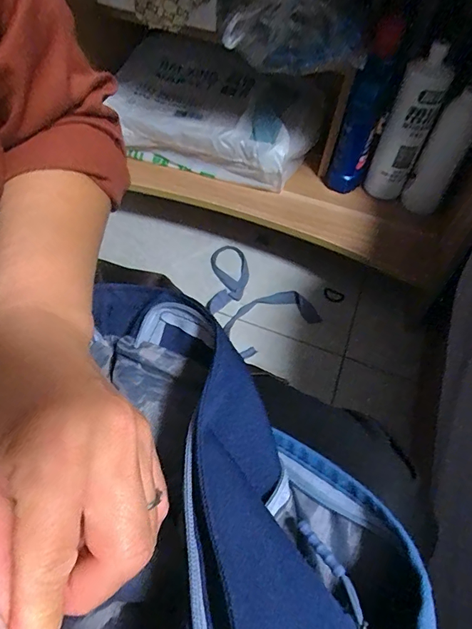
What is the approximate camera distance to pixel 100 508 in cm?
14.1

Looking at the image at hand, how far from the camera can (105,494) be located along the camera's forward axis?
0.463ft

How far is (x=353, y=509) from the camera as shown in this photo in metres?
0.212

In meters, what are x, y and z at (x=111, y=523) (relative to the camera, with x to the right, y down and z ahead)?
(-0.041, 0.070, 0.140)

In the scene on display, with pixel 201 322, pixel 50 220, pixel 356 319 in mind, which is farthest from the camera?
pixel 356 319

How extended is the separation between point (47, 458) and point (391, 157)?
2.575 ft

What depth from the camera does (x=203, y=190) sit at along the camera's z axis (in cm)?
81.1

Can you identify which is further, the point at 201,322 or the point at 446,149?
the point at 446,149

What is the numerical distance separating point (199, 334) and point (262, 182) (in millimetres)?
590

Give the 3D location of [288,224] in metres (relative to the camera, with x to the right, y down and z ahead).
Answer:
(0.096, -0.166, 0.770)

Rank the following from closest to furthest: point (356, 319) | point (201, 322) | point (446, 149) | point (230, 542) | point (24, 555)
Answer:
point (24, 555) < point (230, 542) < point (201, 322) < point (446, 149) < point (356, 319)

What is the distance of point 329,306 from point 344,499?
2.186ft

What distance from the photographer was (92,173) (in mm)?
254

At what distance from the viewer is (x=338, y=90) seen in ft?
2.266

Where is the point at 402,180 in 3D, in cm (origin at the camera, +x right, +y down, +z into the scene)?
(30.6, -24.6, 77.1)

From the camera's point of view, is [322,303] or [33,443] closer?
[33,443]

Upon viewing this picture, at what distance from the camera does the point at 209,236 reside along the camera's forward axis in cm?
90.2

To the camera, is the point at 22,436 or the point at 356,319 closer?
the point at 22,436

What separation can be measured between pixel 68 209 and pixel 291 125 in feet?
2.109

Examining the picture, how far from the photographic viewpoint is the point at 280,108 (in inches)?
29.89

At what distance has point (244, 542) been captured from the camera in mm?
169

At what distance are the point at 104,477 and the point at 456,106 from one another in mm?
743

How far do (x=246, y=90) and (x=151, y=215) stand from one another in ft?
1.056
